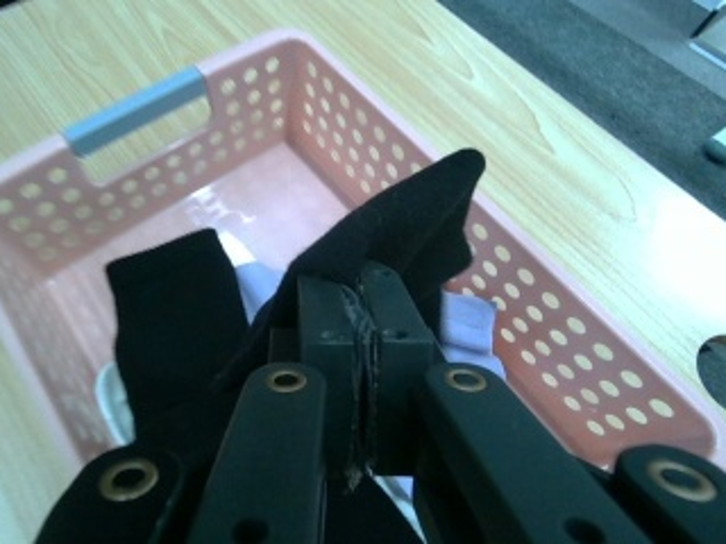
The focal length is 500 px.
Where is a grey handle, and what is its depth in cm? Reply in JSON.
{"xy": [137, 109], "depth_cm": 25.9}
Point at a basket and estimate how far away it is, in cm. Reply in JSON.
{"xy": [275, 103], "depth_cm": 31.4}
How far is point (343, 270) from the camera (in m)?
0.11
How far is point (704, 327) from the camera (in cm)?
28.9
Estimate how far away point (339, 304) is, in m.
0.09
